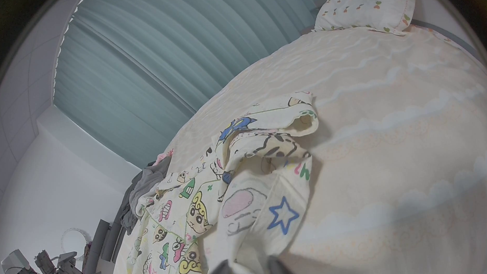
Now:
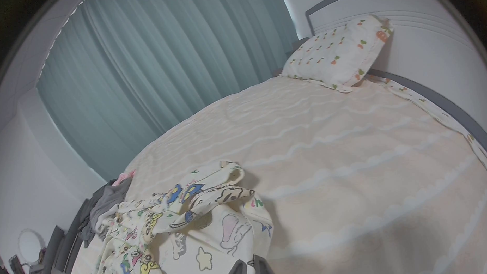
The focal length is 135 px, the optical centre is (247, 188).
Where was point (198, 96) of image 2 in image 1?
[226, 69]
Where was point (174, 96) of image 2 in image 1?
[200, 74]
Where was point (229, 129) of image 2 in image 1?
[283, 75]
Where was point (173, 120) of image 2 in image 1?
[203, 99]
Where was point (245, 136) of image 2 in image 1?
[311, 73]
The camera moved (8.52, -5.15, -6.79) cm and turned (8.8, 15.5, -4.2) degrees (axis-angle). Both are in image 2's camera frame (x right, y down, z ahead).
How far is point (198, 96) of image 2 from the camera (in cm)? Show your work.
Same point in image 1: (226, 69)
Lens distortion: too large to triangulate
Estimated depth ≈ 115.1 cm
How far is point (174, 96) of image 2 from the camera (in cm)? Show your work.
Same point in image 1: (200, 74)
Lens distortion: too large to triangulate
Estimated depth ≈ 110.6 cm
